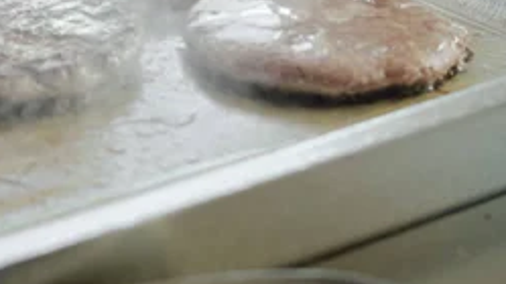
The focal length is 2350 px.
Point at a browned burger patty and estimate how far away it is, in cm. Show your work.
Location: (324, 41)
Edge pixels: (185, 33), (468, 51)
Size in the image = √((468 - 185)² + (51 - 33)²) = 284 px
Real size ≈ 12.4 cm
Depth = focal length · real size / size in the image = 2350 · 12.4 / 284 = 102.6 cm
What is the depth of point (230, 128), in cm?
99.6
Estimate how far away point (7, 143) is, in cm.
98.6
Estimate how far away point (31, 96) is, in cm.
100.3
